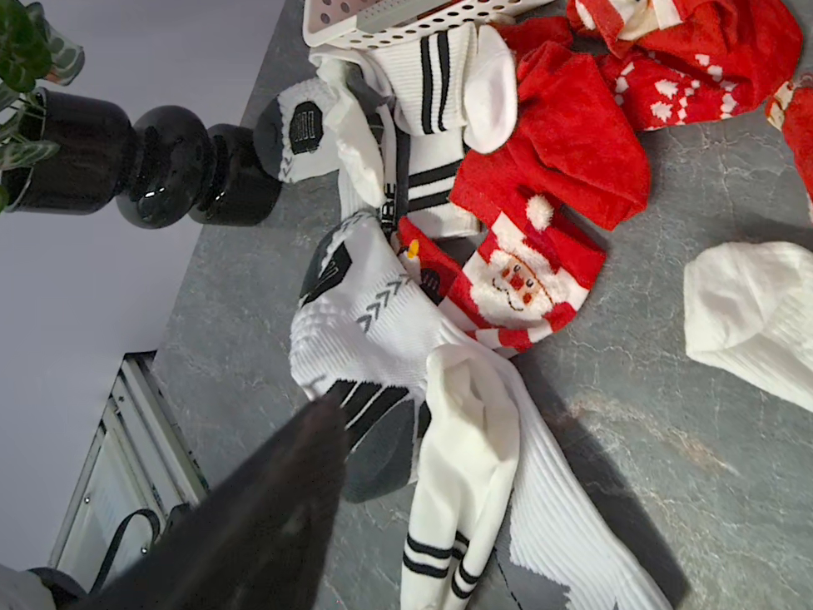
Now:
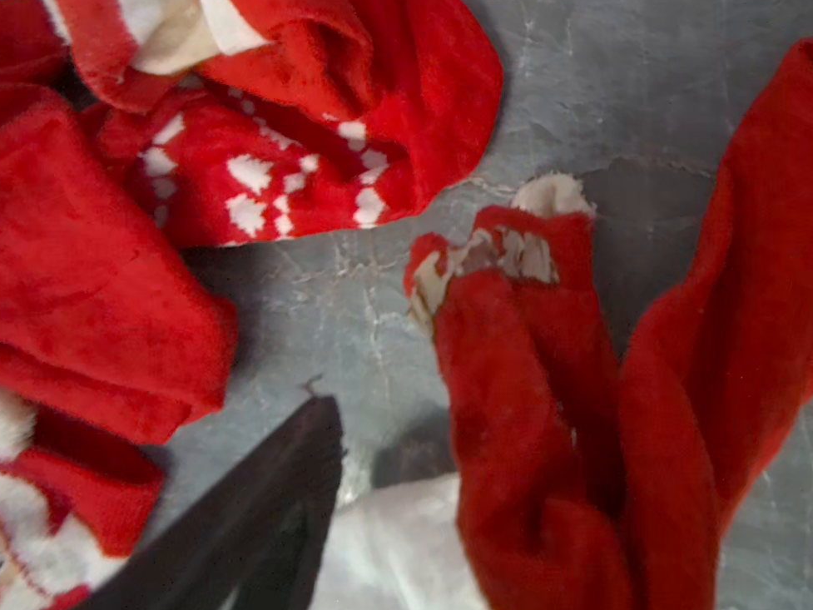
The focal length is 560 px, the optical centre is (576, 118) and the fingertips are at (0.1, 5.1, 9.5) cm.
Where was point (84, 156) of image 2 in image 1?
[598, 74]
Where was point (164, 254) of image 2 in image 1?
[626, 124]
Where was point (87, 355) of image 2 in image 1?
[588, 173]
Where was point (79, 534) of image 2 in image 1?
[566, 275]
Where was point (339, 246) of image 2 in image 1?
[704, 133]
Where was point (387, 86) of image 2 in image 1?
[740, 41]
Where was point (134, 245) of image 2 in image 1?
[614, 119]
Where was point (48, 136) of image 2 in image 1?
[582, 67]
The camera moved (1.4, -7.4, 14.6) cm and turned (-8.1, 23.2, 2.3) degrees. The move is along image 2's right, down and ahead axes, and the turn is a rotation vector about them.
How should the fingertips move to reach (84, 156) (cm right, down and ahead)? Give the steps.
In image 1: (598, 74)
Lens distortion: small
Without the rotation = (598, 74) rotated by (8.1, -23.2, -2.3) degrees = (355, -10)
Disparity in x = 355 - 84 = 271 px
Pixels from centre = 355 - 576 = -221 px
Depth = (focal length · move right - pixels from centre · move ahead) / disparity = (560 · 1.4 - (-221) · 14.6) / 271 = (784 - (-3226.6)) / 271 = 4010.6 / 271 = 14.8 cm
Right of the camera = (x - centre x) · depth / focal length = (84 - 576) · 14.8 / 560 = -13.0 cm
Down from the camera = (y - centre y) · depth / focal length = (156 - 118) · 14.8 / 560 = 1.0 cm
From the fingertips = (right, down, depth) - fingertips = (-13.0, 1.0, 14.8) - (0.1, 5.1, 9.5) = (-13.1, -4.1, 5.3) cm
Between the fingers? no
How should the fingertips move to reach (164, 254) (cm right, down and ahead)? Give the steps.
In image 1: (626, 124)
Lens distortion: small
Without the rotation = (626, 124) rotated by (8.1, -23.2, -2.3) degrees = (391, 44)
Disparity in x = 391 - 164 = 227 px
Pixels from centre = 391 - 576 = -185 px
Depth = (focal length · move right - pixels from centre · move ahead) / disparity = (560 · 1.4 - (-185) · 14.6) / 227 = (784 - (-2701)) / 227 = 3485 / 227 = 15.4 cm
Right of the camera ≈ -11.4 cm
Down from the camera ≈ 3.5 cm
From the fingertips = (right, down, depth) - fingertips = (-11.4, 3.5, 15.4) - (0.1, 5.1, 9.5) = (-11.5, -1.6, 5.9) cm
Between the fingers? no
